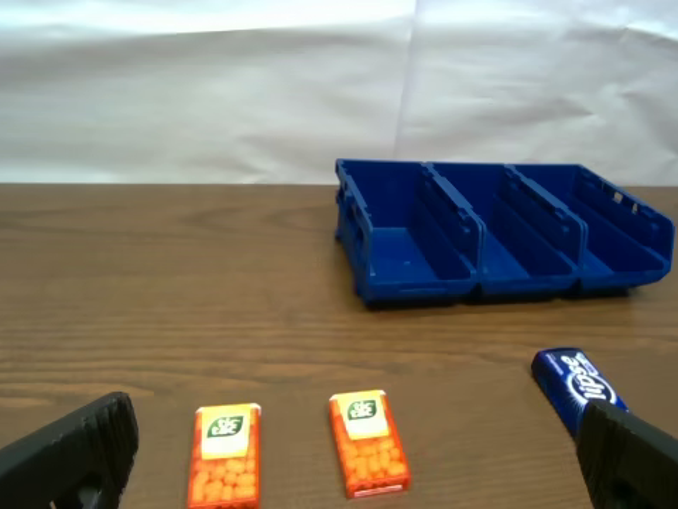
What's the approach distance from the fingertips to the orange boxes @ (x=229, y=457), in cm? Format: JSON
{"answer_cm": 10.3}

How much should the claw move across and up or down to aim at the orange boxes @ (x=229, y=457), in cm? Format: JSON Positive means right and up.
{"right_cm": -7.3, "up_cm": -14.0}

